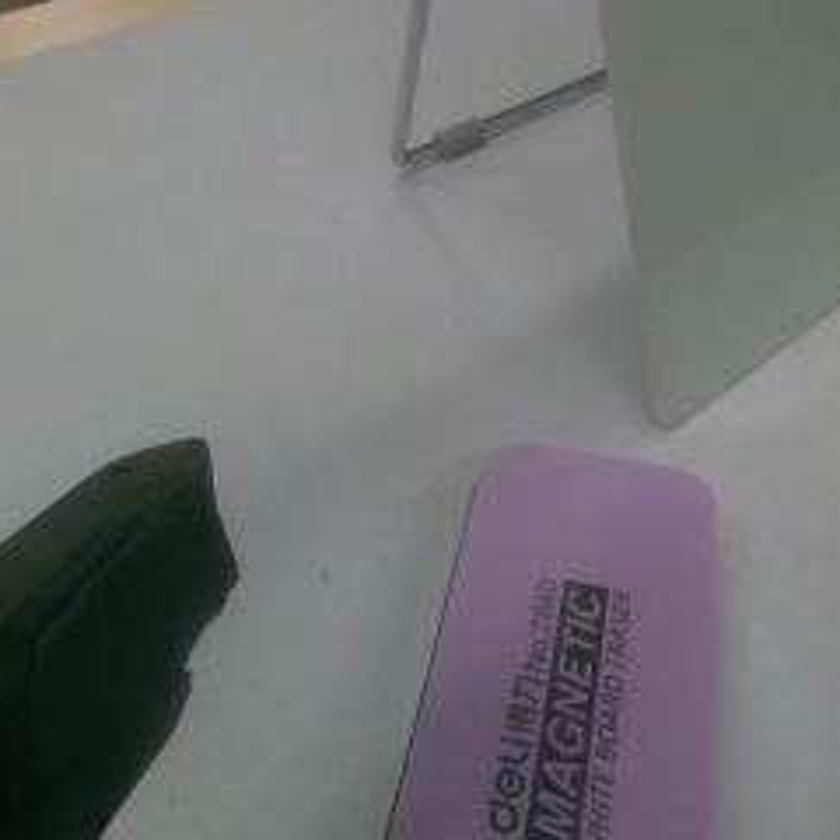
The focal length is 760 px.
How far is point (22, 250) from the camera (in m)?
0.25
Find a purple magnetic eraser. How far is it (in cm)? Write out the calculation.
Location: (561, 747)
Opposite edges: (439, 641), (712, 647)
Apparent size = sqrt((712 - 439)**2 + (647 - 641)**2) = 273 px
True size ~ 5.0 cm
Distance from the camera = focal length * true size / apparent size = 760 * 5.0 / 273 = 13.9 cm
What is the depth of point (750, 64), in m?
0.17
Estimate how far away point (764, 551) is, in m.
0.18
